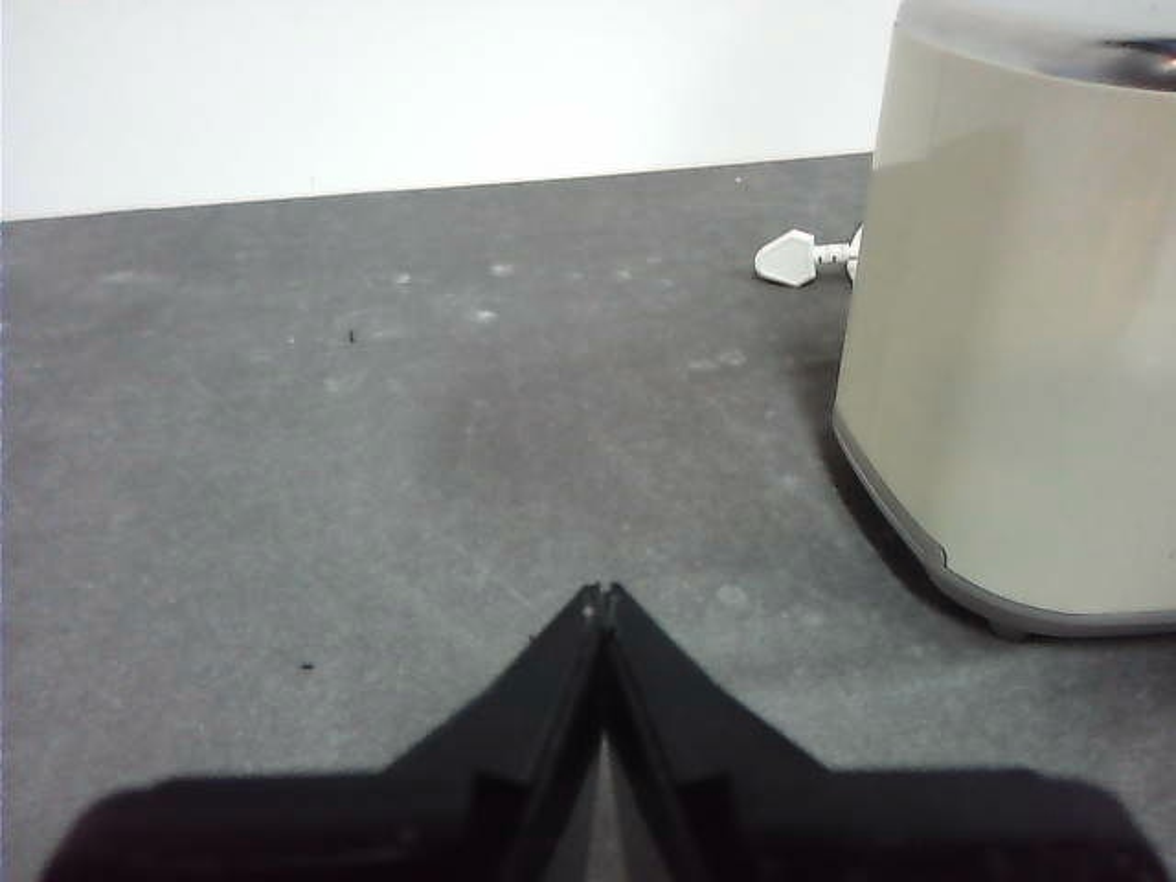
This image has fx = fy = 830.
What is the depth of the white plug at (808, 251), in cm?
50.8
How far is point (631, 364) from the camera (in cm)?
44.0
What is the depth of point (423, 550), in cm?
31.9
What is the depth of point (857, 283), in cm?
31.8
